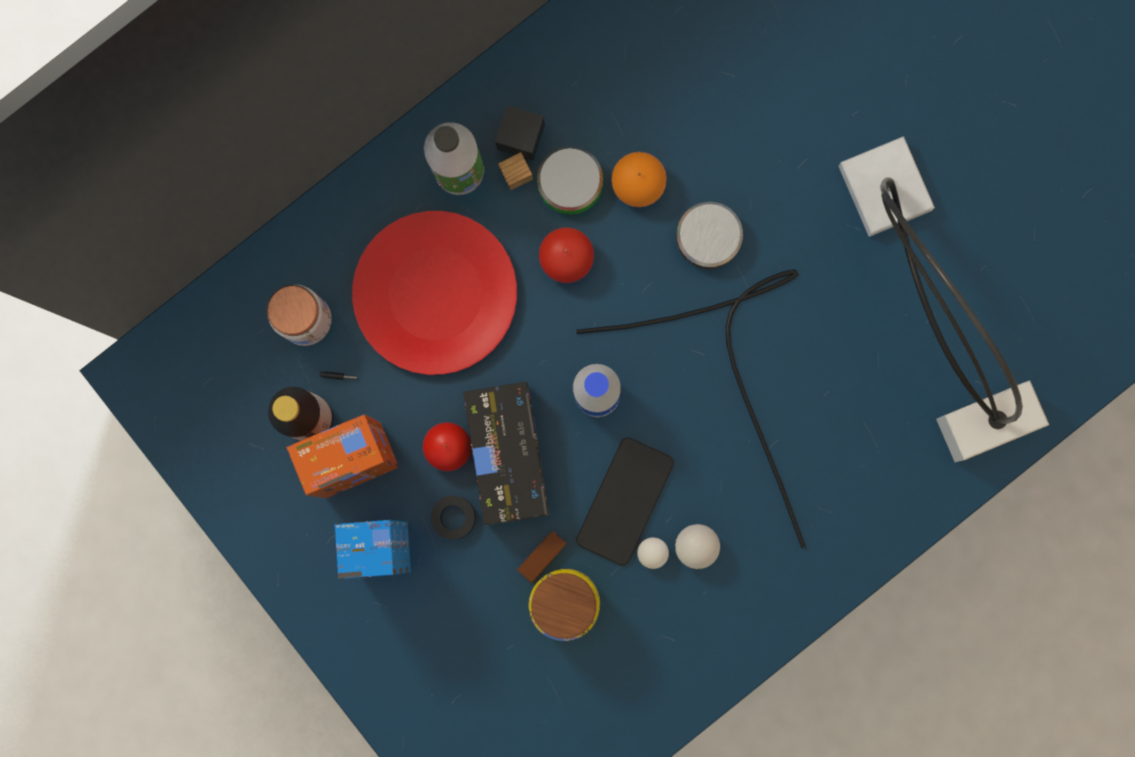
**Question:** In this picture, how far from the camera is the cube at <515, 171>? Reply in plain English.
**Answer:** Around 2.51 meters.

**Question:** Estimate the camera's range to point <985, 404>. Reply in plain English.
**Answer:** 2.39 meters.

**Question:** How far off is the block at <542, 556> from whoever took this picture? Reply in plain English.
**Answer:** 2.48 meters from the camera.

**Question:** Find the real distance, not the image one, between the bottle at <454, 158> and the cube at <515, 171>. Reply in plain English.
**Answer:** Straight line: 0.15 meters.

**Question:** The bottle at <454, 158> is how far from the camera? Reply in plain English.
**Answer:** The camera is 2.37 meters from the bottle at <454, 158>.

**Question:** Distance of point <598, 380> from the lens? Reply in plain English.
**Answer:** Maybe 2.35 meters.

